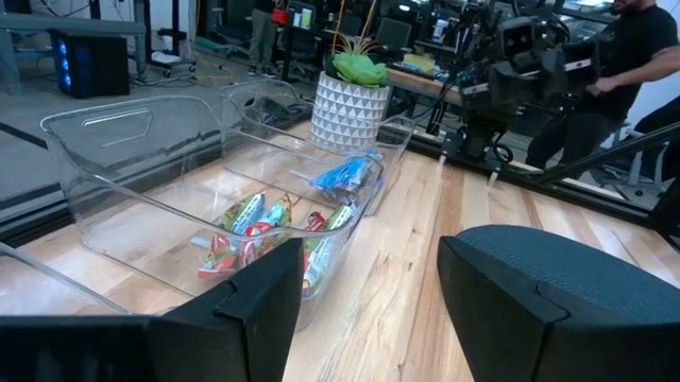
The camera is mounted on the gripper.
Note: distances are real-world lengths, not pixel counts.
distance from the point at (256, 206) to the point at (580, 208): 64 cm
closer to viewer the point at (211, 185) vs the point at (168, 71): the point at (211, 185)
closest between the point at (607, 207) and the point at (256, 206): the point at (256, 206)
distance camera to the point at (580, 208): 66 cm
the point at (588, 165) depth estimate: 65 cm
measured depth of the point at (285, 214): 35 cm
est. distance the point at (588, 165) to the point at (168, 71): 410 cm
